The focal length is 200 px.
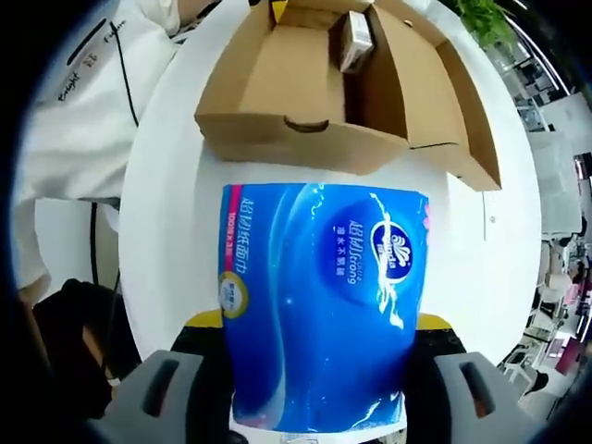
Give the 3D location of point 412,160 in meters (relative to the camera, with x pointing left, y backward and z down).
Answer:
(-0.135, -0.228, -0.088)

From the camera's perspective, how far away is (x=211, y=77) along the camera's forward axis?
3.88 inches

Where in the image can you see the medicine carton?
(354,39)

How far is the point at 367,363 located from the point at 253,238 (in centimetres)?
6.6

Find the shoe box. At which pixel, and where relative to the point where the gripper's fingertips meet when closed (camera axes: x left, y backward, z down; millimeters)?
[304,92], offset (20, -73, -219)

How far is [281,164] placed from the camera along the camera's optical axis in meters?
0.195

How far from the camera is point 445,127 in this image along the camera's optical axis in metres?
0.155

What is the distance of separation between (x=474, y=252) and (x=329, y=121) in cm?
32.2

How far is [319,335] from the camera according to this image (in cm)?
6.2

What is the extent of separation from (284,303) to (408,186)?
22.3 centimetres

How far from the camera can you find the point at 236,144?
0.489 ft

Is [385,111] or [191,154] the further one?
[191,154]

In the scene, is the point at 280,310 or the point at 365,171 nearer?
the point at 280,310

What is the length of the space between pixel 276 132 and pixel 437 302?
29.9 centimetres

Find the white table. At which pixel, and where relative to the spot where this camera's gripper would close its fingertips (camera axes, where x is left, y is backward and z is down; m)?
(166, 203), offset (0.175, -0.047, -0.080)

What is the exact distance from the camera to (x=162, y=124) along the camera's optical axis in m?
0.173

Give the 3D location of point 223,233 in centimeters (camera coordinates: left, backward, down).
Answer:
(3.4, -6.9, 0.3)

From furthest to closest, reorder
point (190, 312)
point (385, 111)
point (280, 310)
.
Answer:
point (190, 312) > point (385, 111) > point (280, 310)

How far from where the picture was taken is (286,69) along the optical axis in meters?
0.198

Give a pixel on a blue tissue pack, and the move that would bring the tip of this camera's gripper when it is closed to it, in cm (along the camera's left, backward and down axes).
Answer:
[323,304], offset (0.7, 6.5, -2.8)

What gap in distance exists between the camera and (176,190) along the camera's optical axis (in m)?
0.178
